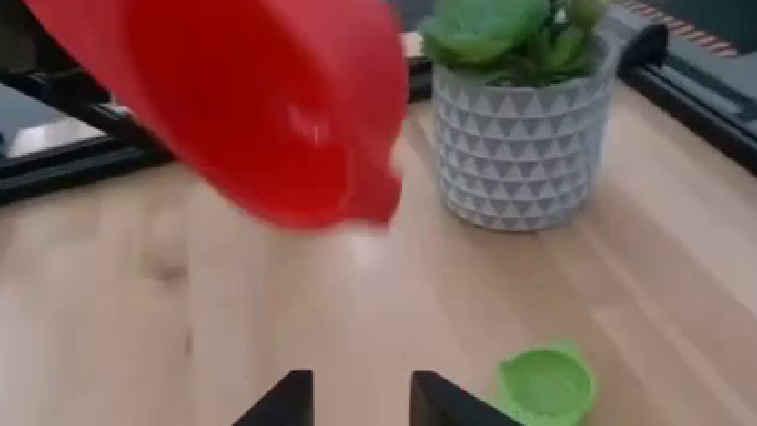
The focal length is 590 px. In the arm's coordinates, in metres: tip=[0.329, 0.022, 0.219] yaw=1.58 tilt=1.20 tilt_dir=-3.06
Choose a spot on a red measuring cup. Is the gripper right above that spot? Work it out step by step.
Red measuring cup: at (292, 130)
Where the gripper would land: below the image
Gap right in the image ≈ -0.010 m
Gap up in the image ≈ 0.046 m
Image right, in the arm's axes = (cos(yaw), sin(yaw)) = (cos(1.58), sin(1.58)) = (-0.009, 1.000)
Image up, in the arm's axes = (-sin(yaw), cos(yaw)) = (-1.000, -0.009)
Move = gap right * image right + gap up * image up = -0.010 * (-0.009, 1.000) + 0.046 * (-1.000, -0.009) = (-0.046, -0.010) m
Target = tip + move = (0.329, 0.022) + (-0.046, -0.010) = (0.283, 0.012) m
Distance to move = sqrt((-0.046)^2 + (-0.010)^2) = 0.047 m
Lined up (within 0.02 m)? 0.047 >= 0.02, so no
